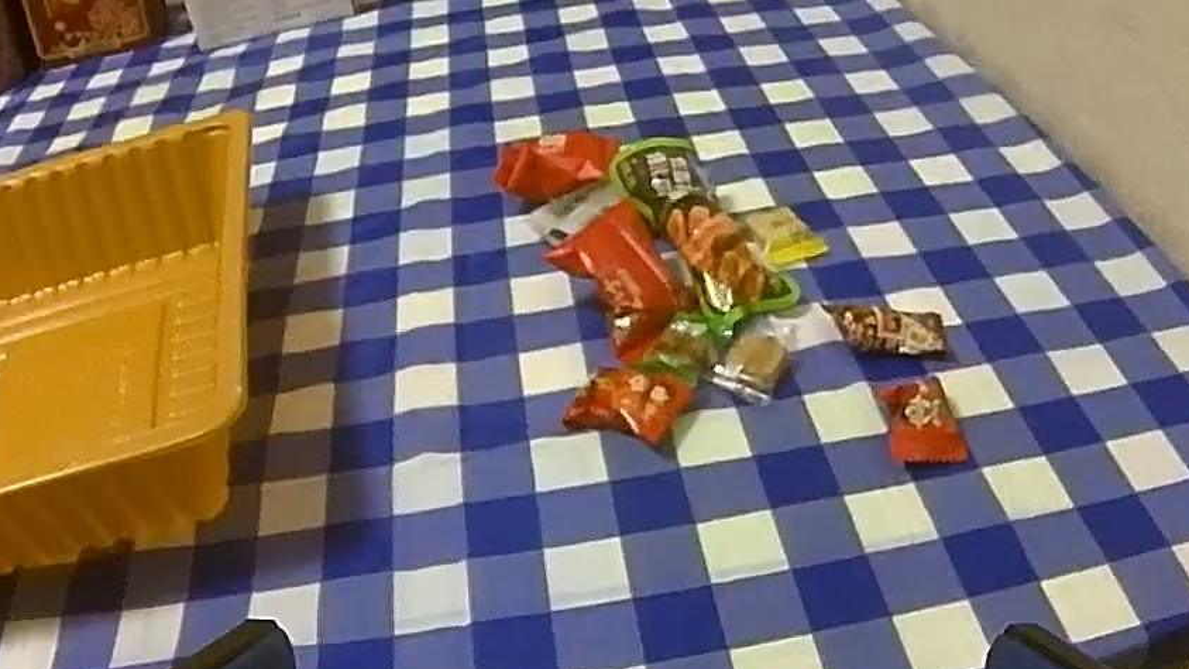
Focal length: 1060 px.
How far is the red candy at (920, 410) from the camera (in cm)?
40.3
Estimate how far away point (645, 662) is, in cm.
33.3
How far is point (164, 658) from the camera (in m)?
0.343
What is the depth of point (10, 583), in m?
0.370
